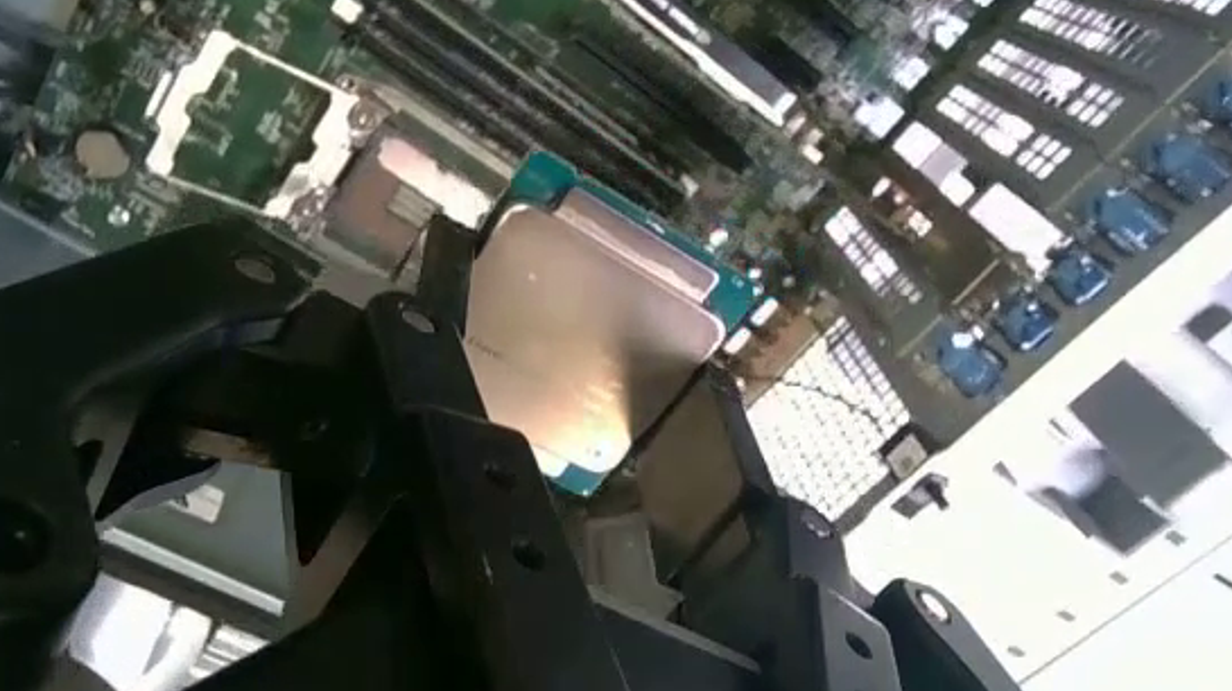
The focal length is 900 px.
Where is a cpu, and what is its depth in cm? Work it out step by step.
Location: (582, 335)
Opposite edges: (479, 234), (672, 398)
Span in the image = √((672 − 479)² + (398 − 234)²) = 253 px
True span ≈ 4.2 cm
Distance = focal length × true span / span in the image = 900 × 4.2 / 253 = 14.9 cm
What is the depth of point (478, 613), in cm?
7.0
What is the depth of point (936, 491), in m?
0.272
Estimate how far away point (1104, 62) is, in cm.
28.2
